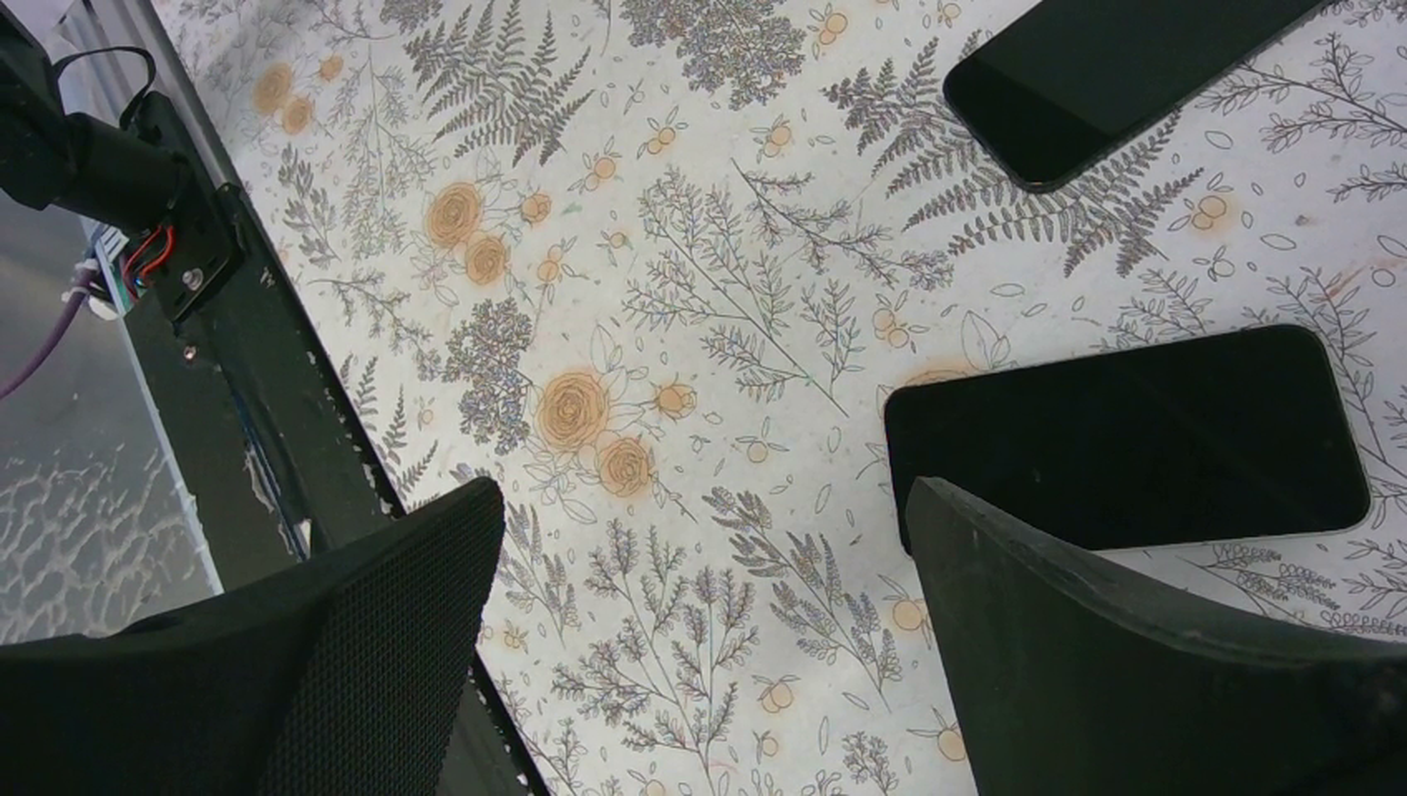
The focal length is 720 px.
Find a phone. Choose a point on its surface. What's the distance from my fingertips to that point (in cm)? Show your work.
Where the fingertips would meet: at (706, 494), depth ≈ 14.9 cm
Phone: at (1175, 443), depth ≈ 24.5 cm
Ahead = object depth - fingertip depth = 24.5 - 14.9 = 9.6 cm
Right of the fingertips ≈ 16.1 cm
Down from the fingertips ≈ -0.5 cm
Straight-line distance = √(ahead² + right² + down²) = √(9.6² + 16.1² + (-0.5)²) = 18.8 cm
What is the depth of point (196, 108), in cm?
52.8
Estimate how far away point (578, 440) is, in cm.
34.6
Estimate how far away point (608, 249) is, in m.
0.362
